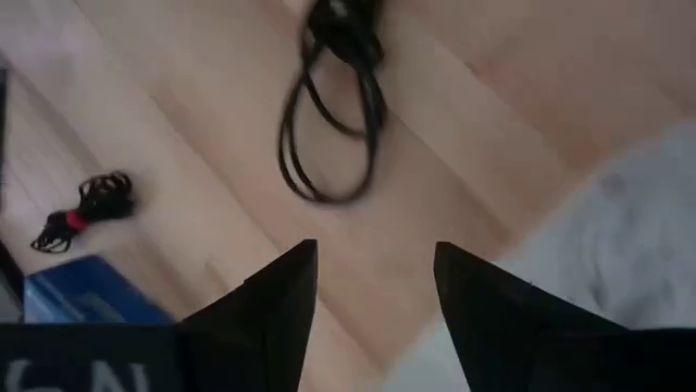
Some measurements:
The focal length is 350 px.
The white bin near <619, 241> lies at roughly 17.8 centimetres from the camera.
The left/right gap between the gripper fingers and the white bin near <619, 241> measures 12.8 centimetres to the right.
